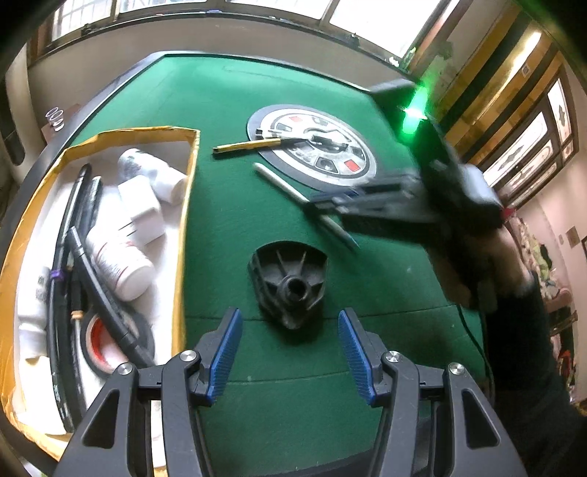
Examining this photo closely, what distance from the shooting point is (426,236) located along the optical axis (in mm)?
127

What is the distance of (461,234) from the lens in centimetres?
11.7

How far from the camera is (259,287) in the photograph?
0.560ft

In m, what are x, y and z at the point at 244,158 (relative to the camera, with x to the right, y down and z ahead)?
(-0.055, -0.112, 0.248)

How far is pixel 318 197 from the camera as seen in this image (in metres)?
0.21

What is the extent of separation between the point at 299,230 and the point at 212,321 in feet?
0.39

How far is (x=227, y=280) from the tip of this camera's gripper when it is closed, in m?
0.07

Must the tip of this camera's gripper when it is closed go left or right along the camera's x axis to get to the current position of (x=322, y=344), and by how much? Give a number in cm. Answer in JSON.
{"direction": "right", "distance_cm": 2.7}

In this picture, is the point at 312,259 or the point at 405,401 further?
the point at 312,259

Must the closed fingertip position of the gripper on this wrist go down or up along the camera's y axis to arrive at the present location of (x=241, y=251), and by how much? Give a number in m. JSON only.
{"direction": "up", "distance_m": 0.035}

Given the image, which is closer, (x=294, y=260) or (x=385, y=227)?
(x=385, y=227)

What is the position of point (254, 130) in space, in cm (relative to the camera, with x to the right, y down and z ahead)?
(-4.9, -17.0, 27.9)

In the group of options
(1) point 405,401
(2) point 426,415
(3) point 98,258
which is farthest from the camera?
(2) point 426,415

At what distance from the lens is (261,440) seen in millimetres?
125

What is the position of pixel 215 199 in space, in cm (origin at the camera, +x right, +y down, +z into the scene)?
(-7.4, -5.3, 21.1)

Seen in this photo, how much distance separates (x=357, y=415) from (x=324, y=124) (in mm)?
412

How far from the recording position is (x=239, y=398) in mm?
137

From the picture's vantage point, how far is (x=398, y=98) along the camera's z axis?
3.83 inches

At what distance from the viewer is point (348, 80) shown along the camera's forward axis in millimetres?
1021

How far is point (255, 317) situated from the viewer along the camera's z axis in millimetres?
171

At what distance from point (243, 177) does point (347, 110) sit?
34.3cm

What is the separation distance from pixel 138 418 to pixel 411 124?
0.18m

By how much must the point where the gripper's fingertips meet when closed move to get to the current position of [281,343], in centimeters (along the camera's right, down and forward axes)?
(-0.7, 3.7, 3.6)

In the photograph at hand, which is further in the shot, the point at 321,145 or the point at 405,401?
the point at 321,145

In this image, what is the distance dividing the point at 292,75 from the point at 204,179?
45.3 centimetres

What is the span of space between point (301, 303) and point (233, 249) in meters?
0.08

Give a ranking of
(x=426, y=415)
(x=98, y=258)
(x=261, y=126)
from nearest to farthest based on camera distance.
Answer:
(x=98, y=258) → (x=426, y=415) → (x=261, y=126)
